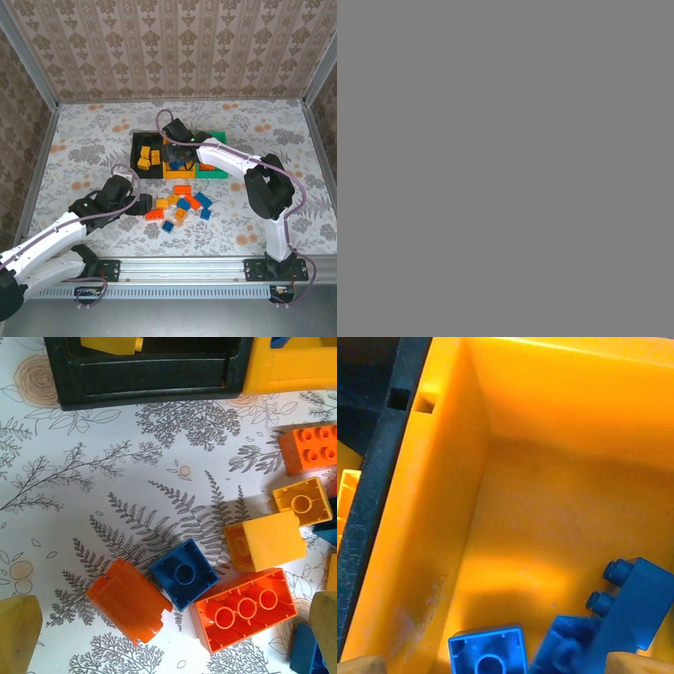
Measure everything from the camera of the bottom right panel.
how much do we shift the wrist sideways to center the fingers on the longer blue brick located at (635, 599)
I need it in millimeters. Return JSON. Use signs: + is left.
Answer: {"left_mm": -55}
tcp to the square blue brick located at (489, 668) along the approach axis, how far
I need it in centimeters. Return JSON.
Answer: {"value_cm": 4.4}
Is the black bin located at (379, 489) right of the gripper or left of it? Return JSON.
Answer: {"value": "left"}
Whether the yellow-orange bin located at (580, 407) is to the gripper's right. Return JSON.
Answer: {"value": true}
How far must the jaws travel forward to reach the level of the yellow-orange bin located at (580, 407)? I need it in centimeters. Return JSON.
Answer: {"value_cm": 7.4}
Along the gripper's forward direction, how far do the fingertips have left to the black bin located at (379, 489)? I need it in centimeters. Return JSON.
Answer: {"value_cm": 3.6}
